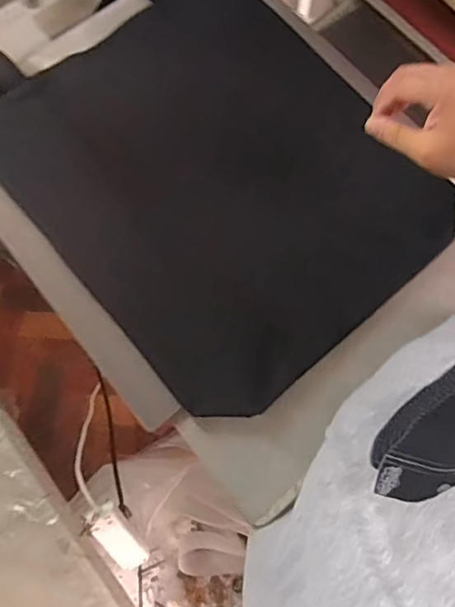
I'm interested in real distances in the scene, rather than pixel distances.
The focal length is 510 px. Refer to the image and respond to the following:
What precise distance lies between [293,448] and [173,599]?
614mm

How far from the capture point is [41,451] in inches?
54.53

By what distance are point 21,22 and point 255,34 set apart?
38.4cm

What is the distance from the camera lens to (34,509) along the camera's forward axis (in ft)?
2.091

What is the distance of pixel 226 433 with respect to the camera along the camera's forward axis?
0.526 m

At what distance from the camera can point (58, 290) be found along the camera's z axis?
55.5 centimetres

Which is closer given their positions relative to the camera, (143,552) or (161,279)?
(161,279)

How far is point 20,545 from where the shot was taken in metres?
0.631

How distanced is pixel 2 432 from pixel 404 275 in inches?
20.29

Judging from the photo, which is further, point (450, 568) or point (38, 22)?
point (38, 22)

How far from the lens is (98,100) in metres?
0.612

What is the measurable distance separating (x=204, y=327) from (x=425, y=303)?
242 millimetres

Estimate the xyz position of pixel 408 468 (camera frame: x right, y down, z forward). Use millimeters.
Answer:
(97, 87, 280)

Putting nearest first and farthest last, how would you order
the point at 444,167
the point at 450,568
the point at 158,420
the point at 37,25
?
1. the point at 450,568
2. the point at 444,167
3. the point at 158,420
4. the point at 37,25

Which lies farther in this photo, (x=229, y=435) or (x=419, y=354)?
(x=229, y=435)

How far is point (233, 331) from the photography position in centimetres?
54.5

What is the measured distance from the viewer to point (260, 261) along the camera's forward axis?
0.577 m

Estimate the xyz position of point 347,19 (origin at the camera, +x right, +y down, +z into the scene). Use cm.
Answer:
(18.9, -44.9, 75.7)

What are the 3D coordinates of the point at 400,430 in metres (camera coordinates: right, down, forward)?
(0.110, 0.079, 0.329)

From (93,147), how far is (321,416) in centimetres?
38.8

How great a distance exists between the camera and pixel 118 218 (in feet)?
1.816

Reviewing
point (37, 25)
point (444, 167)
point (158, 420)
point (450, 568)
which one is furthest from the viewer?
point (37, 25)

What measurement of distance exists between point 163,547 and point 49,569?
0.426 meters
